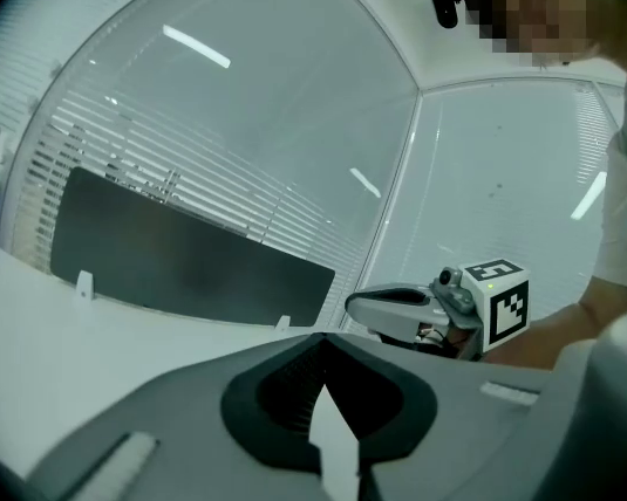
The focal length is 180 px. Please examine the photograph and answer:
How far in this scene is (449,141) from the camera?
68.6 centimetres

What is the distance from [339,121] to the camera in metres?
0.581

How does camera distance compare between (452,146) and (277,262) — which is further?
(452,146)

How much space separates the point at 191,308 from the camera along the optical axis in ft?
1.282

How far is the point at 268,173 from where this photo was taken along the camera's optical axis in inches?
19.11

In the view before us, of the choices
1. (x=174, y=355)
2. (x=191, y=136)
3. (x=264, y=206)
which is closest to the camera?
(x=174, y=355)

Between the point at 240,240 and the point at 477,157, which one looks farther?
the point at 477,157

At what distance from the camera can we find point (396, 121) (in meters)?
0.790

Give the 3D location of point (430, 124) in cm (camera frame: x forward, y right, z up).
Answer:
(79.0, 68.5, 75.5)

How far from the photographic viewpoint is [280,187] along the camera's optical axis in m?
0.519

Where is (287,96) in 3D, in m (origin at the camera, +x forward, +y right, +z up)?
(0.446, -0.087, 0.478)

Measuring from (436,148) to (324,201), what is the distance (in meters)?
0.723

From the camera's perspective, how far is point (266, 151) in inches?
18.25

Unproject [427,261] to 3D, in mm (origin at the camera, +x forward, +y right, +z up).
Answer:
(653, 471, -48)

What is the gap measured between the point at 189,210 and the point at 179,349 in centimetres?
30.7

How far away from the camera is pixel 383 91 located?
2.245 ft

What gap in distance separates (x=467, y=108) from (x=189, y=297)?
1.501 meters

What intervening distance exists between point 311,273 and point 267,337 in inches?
9.64

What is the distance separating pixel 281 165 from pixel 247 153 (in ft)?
0.353

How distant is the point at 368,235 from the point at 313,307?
0.434 metres

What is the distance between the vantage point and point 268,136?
454 millimetres

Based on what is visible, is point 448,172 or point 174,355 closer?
point 174,355

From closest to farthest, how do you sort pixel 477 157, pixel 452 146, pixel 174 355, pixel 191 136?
pixel 174 355 < pixel 191 136 < pixel 477 157 < pixel 452 146
